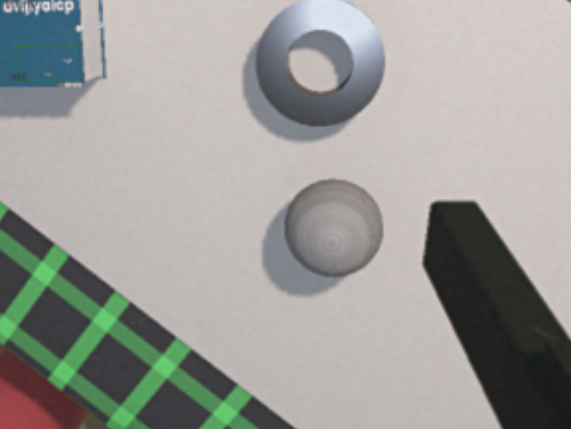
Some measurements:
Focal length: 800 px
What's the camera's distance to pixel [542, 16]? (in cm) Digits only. 38.7
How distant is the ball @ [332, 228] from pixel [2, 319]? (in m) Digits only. 0.214
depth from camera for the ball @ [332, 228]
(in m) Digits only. 0.374
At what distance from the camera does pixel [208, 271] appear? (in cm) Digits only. 43.6
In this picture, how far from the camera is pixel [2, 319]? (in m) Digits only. 0.459
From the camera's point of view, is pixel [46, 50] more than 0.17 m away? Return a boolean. true
